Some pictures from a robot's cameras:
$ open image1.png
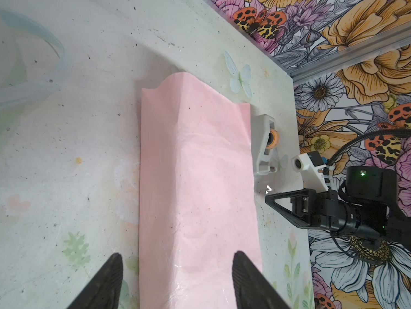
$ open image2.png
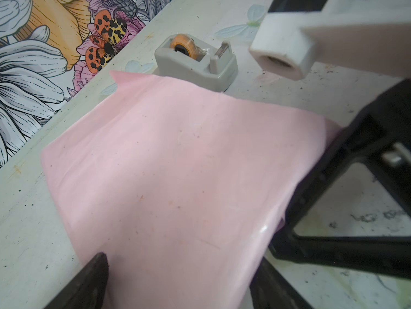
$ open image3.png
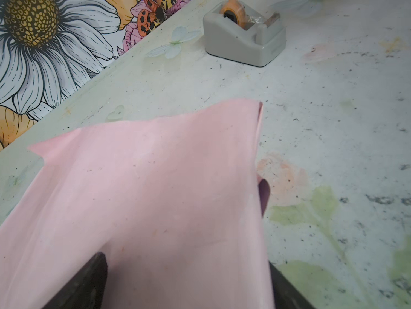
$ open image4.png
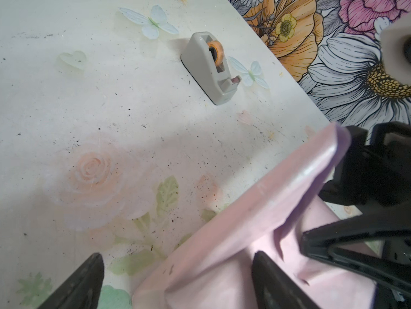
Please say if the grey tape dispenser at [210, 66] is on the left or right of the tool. right
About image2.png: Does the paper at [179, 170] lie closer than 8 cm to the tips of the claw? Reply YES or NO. YES
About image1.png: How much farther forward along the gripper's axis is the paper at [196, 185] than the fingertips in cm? 9.6
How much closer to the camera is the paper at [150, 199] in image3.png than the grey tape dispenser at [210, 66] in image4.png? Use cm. 21.0
